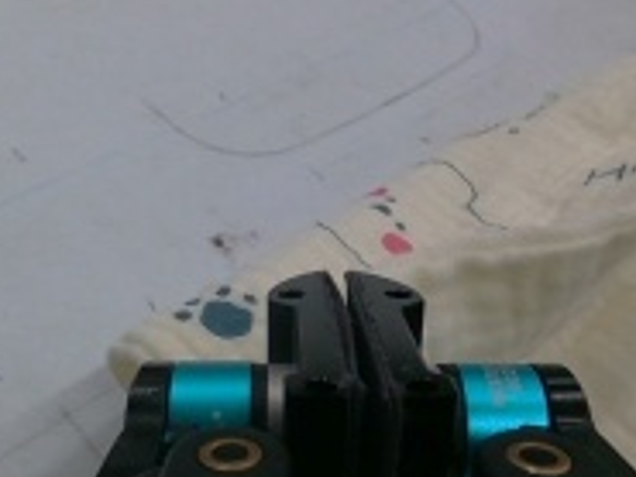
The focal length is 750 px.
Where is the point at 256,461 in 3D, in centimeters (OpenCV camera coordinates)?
(-0.6, 2.1, 6.8)

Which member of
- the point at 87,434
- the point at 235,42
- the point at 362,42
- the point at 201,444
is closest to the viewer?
the point at 201,444

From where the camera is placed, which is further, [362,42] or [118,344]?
[362,42]

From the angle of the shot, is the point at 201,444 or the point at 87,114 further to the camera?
the point at 87,114

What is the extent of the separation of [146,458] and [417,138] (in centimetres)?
18.3

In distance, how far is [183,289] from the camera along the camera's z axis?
179 mm

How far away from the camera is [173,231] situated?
0.190 m

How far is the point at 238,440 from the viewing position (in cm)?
7.1

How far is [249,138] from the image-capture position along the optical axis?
22.1cm

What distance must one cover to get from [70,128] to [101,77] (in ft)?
0.082

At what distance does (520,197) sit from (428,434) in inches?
4.99

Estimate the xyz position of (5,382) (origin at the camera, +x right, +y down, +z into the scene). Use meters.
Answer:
(-0.066, 0.030, 0.150)

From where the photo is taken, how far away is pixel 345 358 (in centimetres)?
8.7

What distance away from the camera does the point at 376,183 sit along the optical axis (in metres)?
0.224

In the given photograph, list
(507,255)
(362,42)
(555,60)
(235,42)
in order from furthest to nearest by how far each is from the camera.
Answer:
1. (555,60)
2. (362,42)
3. (235,42)
4. (507,255)

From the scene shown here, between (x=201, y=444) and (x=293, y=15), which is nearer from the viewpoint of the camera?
(x=201, y=444)

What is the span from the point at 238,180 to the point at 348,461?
13.8 cm

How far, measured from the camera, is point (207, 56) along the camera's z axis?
242mm

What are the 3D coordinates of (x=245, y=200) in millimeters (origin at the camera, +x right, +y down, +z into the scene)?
(-20, -10, 204)

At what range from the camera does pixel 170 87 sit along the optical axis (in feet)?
0.743

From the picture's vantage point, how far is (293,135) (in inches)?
8.96

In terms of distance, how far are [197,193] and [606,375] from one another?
0.119 m

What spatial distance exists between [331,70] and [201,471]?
0.204m
